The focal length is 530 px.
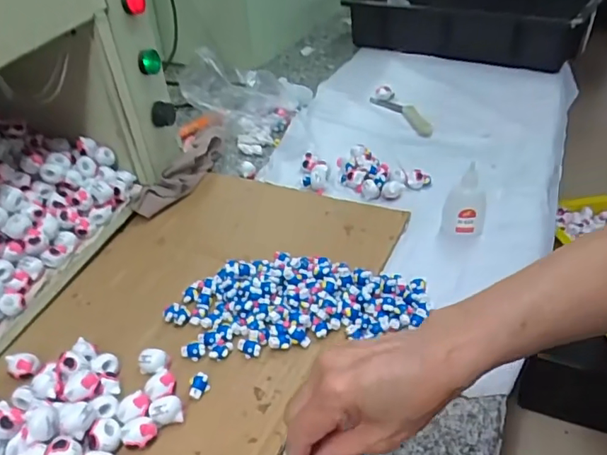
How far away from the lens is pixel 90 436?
38.3 centimetres

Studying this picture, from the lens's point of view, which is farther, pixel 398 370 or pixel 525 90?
pixel 525 90

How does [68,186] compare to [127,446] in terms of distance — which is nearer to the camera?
[127,446]

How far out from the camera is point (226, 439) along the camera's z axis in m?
0.398

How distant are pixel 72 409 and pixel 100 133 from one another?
36.0 cm

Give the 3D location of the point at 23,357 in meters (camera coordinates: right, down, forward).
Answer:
(-0.244, 0.113, 0.450)

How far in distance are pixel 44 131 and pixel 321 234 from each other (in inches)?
14.30

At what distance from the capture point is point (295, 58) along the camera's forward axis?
114.2 cm

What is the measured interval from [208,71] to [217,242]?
1.294 ft

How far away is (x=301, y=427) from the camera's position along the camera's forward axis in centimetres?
31.9

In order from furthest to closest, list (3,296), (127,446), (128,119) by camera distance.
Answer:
(128,119)
(3,296)
(127,446)

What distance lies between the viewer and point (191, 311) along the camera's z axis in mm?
501

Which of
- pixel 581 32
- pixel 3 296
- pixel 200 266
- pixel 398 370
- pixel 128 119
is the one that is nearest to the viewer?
pixel 398 370

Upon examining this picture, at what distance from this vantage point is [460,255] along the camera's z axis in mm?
575

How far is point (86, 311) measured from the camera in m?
0.525

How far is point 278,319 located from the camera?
1.563 ft

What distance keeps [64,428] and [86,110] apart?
380mm

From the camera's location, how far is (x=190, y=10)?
3.764 ft

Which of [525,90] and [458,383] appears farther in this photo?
[525,90]

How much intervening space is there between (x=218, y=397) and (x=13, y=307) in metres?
0.223

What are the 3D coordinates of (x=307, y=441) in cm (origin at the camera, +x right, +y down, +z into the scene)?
(0.2, 13.2, 31.7)

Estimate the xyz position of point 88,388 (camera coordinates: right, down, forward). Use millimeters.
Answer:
(-168, 126, 401)

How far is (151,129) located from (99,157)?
0.076 meters
